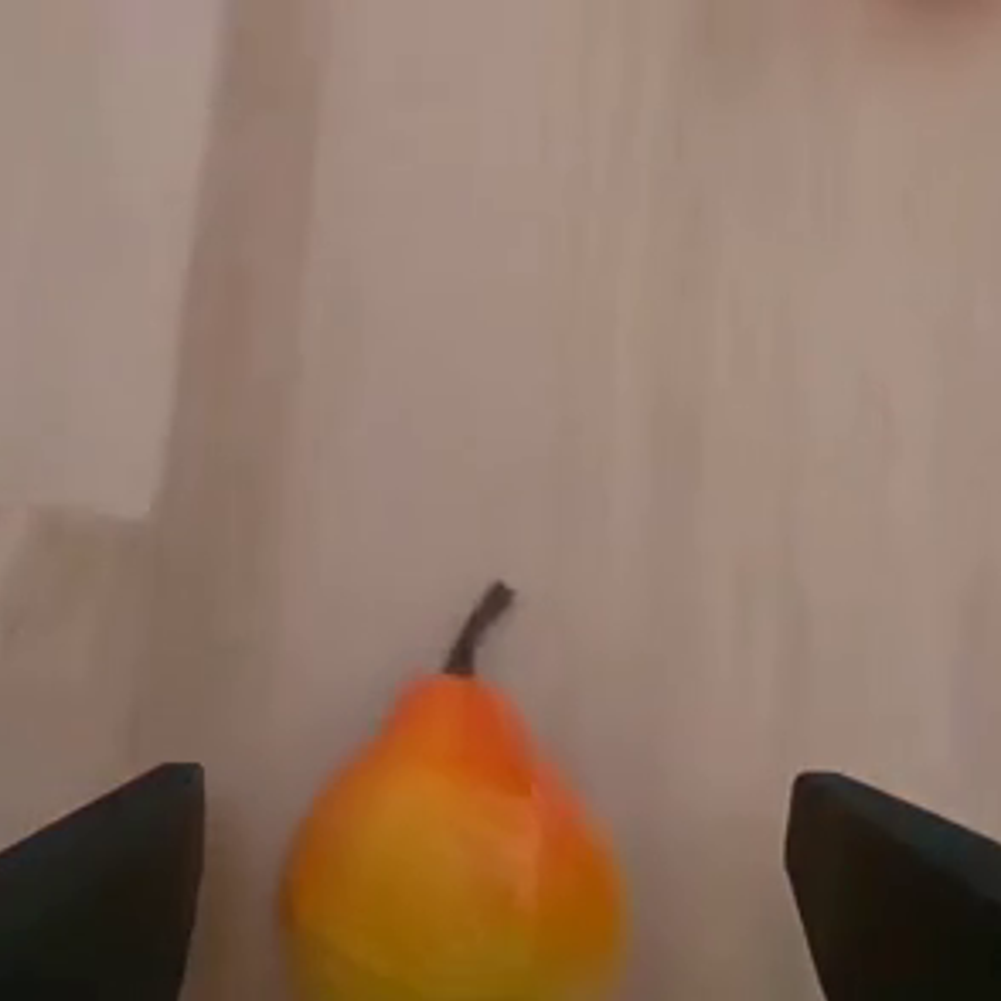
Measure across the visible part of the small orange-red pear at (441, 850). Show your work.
Physical span ≈ 2.8 cm
Endpoints: (282, 912), (577, 798)
Apparent span = √((577 - 282)² + (912 - 798)²) = 316 px
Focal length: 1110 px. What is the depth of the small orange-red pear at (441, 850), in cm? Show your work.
Depth = focal length × physical span / apparent span = 1110 × 2.8 / 316 = 9.8 cm
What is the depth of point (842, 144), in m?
0.147
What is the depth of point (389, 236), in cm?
14.0
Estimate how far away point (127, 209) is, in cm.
14.0
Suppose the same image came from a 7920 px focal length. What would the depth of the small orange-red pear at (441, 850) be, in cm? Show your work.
Depth = focal length × physical span / apparent span = 7920 × 2.8 / 316 = 70.2 cm
